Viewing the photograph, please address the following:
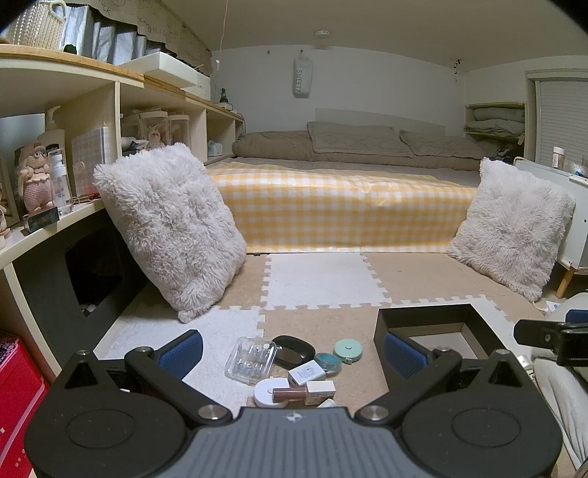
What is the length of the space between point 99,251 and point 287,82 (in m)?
1.923

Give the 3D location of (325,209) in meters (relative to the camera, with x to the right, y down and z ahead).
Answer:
(0.093, -0.168, 0.766)

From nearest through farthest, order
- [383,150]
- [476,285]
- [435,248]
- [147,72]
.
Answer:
[147,72] → [476,285] → [435,248] → [383,150]

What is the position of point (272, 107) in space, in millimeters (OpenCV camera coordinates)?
(-164, -1263, 1883)

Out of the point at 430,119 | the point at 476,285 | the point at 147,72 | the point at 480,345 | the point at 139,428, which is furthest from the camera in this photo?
the point at 430,119

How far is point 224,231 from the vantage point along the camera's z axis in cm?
63.8

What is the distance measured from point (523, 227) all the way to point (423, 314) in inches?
18.13

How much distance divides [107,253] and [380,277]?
70.3cm

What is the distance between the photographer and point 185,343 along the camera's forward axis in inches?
4.70

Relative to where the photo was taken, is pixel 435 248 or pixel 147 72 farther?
pixel 435 248

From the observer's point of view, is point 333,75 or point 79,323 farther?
point 333,75

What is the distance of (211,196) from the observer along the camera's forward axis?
0.620m

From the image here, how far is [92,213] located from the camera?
0.395 m

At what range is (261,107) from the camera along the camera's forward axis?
1.881m

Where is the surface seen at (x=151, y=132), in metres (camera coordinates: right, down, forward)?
(-0.480, -0.461, 0.756)

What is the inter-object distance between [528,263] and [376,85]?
1.921 m

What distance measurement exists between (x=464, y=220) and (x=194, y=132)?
44.01 inches

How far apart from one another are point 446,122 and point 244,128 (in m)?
1.762

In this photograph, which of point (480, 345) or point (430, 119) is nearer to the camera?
point (480, 345)

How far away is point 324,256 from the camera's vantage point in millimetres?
828

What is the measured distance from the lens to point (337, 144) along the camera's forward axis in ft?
5.671

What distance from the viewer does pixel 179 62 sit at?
1.812 ft

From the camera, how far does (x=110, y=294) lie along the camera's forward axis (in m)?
0.505
